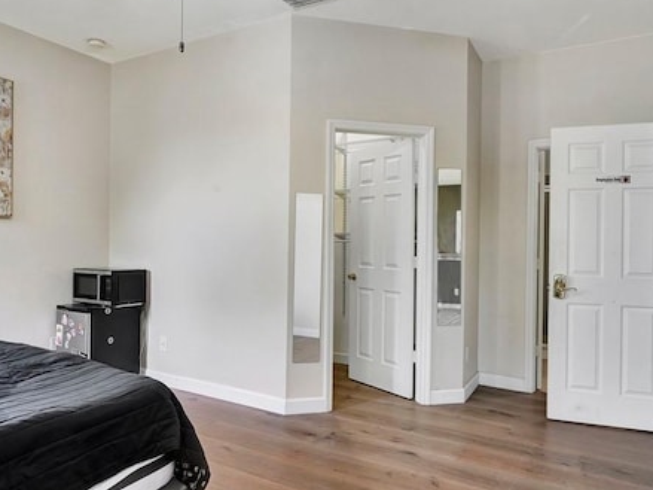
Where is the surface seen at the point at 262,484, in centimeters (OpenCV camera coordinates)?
(-33, 122, 242)

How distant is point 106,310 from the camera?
3.85 metres

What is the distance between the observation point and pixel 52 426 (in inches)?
55.5

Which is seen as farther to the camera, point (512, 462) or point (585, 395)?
point (585, 395)

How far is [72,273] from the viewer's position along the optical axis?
13.6 feet

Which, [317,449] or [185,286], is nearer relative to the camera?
[317,449]

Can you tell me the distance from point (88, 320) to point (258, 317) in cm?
135

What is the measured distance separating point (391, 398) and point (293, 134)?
2.19 m

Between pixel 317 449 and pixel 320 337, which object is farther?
pixel 320 337

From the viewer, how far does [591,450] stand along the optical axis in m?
3.00

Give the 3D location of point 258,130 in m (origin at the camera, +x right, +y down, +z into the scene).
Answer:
(-0.51, -0.84, 3.68)

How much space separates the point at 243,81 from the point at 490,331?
2.91 metres

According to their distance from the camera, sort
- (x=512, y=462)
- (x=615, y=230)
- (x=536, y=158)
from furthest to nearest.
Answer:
(x=536, y=158) > (x=615, y=230) > (x=512, y=462)

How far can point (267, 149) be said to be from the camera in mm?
3634

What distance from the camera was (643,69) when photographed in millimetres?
3893

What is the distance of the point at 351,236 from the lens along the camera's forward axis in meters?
4.55

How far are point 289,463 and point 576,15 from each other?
3.53m

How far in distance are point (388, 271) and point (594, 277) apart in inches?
58.1

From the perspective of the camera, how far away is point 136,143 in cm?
432

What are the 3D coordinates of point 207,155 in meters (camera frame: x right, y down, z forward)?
(-0.95, -0.70, 3.92)

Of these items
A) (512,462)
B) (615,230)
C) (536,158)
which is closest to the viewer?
(512,462)

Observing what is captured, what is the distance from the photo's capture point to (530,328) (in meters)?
4.17

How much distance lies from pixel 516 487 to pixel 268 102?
290cm
